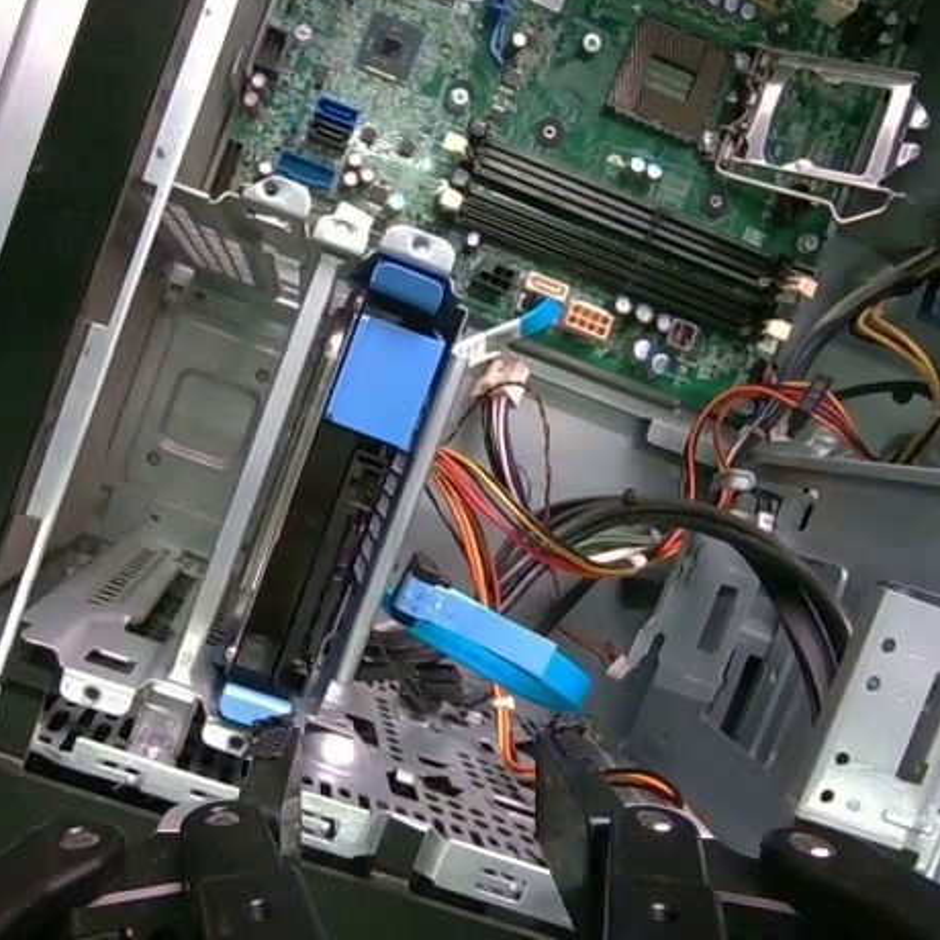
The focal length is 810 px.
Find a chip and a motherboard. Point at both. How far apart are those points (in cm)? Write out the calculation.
Chip: pixel (673, 70), depth ~ 33.1 cm
Motherboard: pixel (538, 111), depth ~ 33.0 cm
Difference in the image plane ~ 5.9 cm
Depth difference = 33.1 - 33.0 = 0.1 cm
Straight-line distance = sqrt(difference in the image plane**2 + depth difference**2) = sqrt(5.9**2 + 0.1**2) = 5.9 cm
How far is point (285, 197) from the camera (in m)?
0.184
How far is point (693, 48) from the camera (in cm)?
33.0
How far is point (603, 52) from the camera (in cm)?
33.0
